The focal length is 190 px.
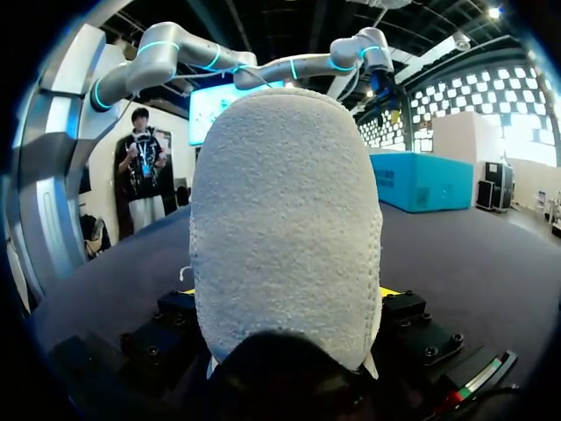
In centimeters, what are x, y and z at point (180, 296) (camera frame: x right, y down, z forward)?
(-5.7, 4.1, 7.5)

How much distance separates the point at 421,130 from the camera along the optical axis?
4.042 metres

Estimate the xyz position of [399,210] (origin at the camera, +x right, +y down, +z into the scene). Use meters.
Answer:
(0.262, -0.014, 0.399)

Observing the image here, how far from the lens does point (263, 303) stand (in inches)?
1.72

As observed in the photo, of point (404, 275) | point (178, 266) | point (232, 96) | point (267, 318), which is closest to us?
point (267, 318)

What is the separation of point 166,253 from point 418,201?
51.0 cm

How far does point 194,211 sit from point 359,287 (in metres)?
0.053

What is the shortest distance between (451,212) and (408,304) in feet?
1.537

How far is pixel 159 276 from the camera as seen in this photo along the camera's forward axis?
0.164 m

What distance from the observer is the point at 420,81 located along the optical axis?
10.782 ft

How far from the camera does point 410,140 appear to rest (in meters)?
4.539

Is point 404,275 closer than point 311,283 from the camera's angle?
No

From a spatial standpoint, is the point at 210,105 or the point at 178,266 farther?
the point at 210,105

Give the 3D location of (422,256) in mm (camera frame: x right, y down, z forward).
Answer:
(164, 52, 188)

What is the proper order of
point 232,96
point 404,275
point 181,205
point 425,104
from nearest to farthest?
point 404,275, point 232,96, point 181,205, point 425,104

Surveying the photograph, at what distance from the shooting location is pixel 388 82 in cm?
39.1

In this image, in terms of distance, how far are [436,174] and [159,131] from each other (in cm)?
334.2

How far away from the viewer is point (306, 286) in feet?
0.146

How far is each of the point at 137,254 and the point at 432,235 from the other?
0.480 metres

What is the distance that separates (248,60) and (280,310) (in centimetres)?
79.0

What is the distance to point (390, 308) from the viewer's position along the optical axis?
64mm

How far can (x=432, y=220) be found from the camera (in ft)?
1.010
